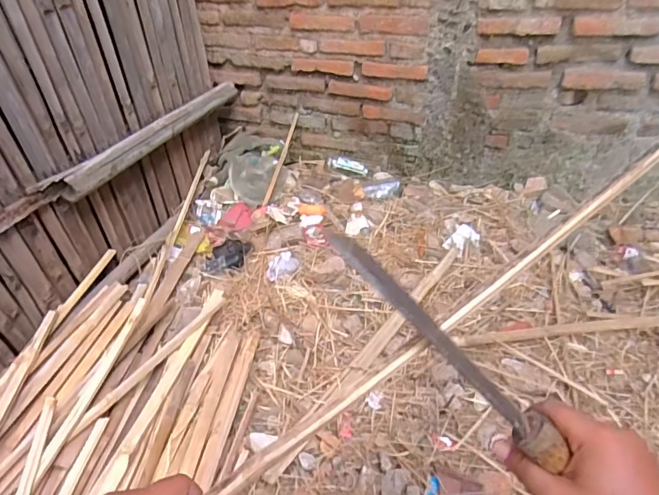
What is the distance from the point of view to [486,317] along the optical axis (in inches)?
42.06

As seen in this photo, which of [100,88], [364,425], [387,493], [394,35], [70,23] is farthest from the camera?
[394,35]

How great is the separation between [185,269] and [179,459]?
1.799 ft

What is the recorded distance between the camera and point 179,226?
1336mm

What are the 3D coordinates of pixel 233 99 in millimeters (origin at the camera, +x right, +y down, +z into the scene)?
(-346, -532, 1633)

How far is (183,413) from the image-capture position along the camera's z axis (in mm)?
895

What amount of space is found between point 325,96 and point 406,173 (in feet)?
1.254

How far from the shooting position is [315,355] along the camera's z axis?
1010 millimetres

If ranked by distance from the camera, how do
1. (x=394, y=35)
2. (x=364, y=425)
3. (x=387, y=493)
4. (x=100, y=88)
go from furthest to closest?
(x=394, y=35) > (x=100, y=88) > (x=364, y=425) > (x=387, y=493)

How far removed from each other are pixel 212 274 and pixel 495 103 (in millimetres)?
985

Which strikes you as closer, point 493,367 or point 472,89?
point 493,367

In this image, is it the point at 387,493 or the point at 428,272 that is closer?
the point at 387,493

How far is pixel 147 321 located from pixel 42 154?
427 millimetres

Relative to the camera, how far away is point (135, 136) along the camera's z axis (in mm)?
1190

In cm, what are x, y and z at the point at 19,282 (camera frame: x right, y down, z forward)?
(-65.4, 7.4, 95.8)

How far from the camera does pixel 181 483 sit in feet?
1.076

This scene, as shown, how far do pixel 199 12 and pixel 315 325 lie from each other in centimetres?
112.4

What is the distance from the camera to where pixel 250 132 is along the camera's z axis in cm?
169.4

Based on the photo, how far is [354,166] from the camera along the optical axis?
5.184 ft

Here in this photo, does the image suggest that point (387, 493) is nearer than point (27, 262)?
Yes

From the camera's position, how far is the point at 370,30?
1.370 meters

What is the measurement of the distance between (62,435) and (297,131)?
46.39 inches

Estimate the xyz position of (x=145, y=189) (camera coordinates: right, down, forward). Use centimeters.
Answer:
(-52.3, -16.6, 129.1)
